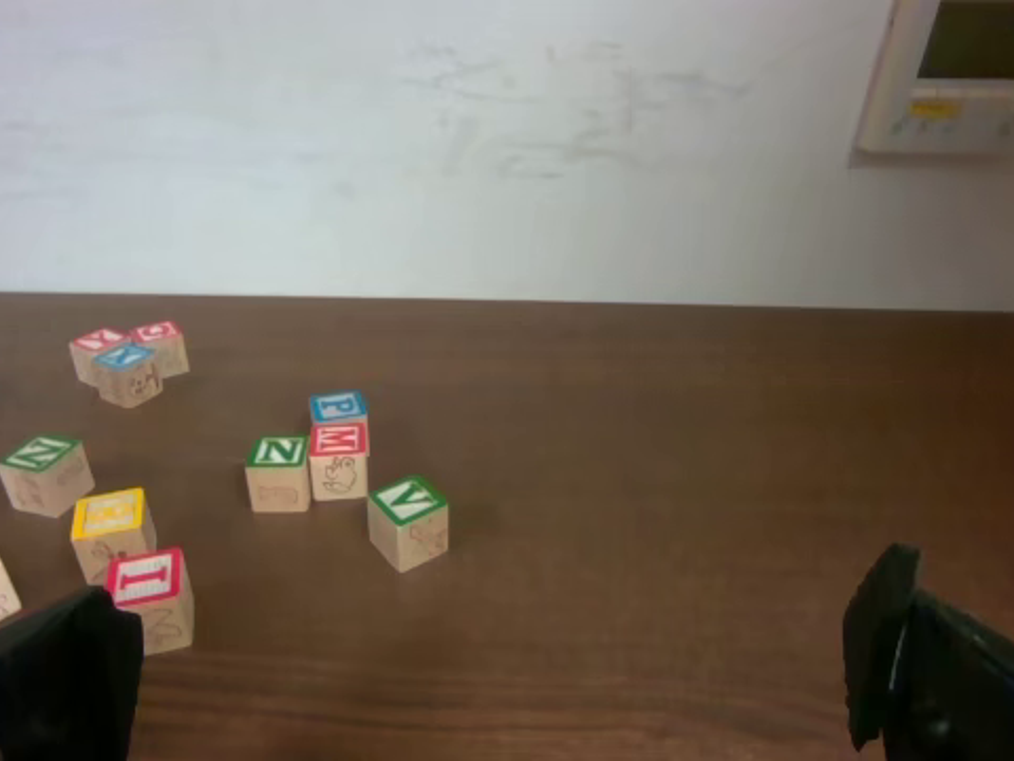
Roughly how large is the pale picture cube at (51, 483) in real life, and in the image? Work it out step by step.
Real size ≈ 4.3 cm
Edge pixels: (32, 438), (63, 512)
Apparent size = sqrt((63 - 32)^2 + (512 - 438)^2) = 80 px
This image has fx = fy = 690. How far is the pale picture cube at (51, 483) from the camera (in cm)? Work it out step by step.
Distance from the camera = focal length * real size / apparent size = 690 * 4.3 / 80 = 37.1 cm
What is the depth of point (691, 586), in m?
0.330
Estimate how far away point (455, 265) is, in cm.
61.8
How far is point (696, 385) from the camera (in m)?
0.507
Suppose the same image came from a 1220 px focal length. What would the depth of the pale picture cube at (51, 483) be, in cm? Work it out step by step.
Distance from the camera = focal length * real size / apparent size = 1220 * 4.3 / 80 = 65.6 cm
